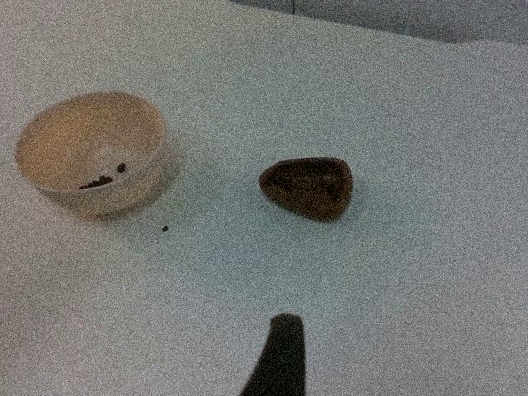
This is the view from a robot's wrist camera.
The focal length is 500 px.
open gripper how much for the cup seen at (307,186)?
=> around 91 mm
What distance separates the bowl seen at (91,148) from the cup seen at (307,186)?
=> around 242 mm
